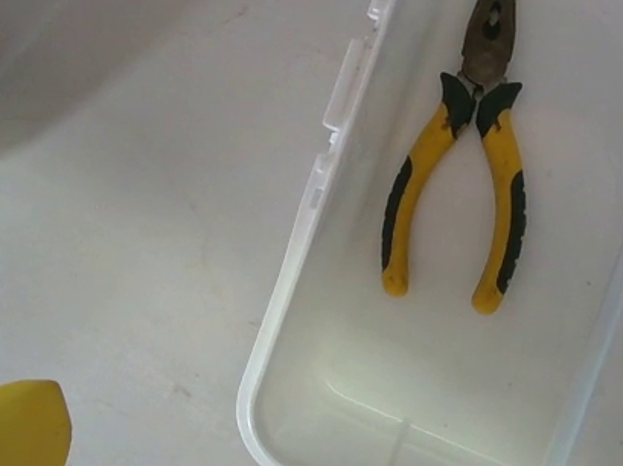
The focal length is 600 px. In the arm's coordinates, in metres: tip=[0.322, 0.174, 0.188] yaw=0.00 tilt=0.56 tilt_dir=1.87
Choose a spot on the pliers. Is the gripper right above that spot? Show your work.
Pliers: at (479, 84)
Spot straight below the gripper: (433, 302)
Offset right in the picture ≈ 0.020 m
Offset up in the picture ≈ 0.092 m
Picture right, in the arm's axes = (cos(yaw), sin(yaw)) = (cos(0.00), sin(0.00)) = (1.000, 0.000)
Picture up, in the arm's axes = (-sin(yaw), cos(yaw)) = (0.000, 1.000)
Move = offset right × picture right + offset up × picture up = 0.020 × (1.000, 0.000) + 0.092 × (0.000, 1.000) = (0.020, 0.092) m
Goal = tip + move = (0.322, 0.174) + (0.020, 0.092) = (0.342, 0.266) m
Distance to move = √(0.020² + 0.092²) = 0.094 m
Lined up (within 0.02 m)? 0.094 ≥ 0.02, so no
